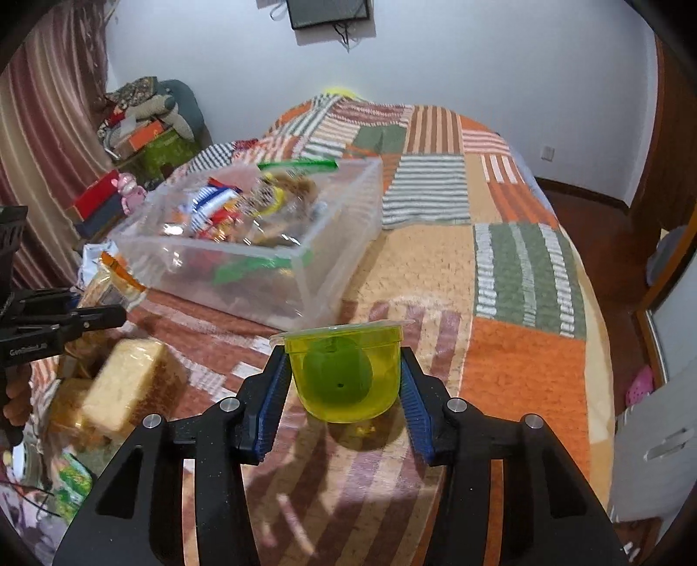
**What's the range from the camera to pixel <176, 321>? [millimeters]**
Approx. 202 millimeters.

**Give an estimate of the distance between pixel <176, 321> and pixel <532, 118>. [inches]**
Approx. 68.6 inches.

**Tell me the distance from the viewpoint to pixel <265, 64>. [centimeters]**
Approx. 105.5 centimeters.

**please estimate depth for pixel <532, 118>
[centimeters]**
Approx. 98.6 centimeters.

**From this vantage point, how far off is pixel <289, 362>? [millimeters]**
Approx. 108 millimeters.

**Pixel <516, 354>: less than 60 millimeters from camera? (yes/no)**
No.

